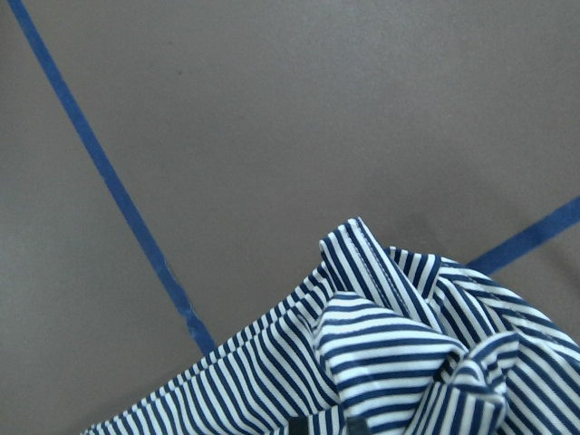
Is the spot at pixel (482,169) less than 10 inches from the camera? yes
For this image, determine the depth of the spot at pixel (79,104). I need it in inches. 10.8 inches
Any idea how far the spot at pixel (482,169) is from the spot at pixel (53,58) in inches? 10.9 inches
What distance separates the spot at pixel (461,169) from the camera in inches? 8.2 inches
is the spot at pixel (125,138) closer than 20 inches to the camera yes
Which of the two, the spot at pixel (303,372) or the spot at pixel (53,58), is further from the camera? the spot at pixel (53,58)
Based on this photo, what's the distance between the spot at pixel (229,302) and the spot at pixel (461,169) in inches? 5.6 inches
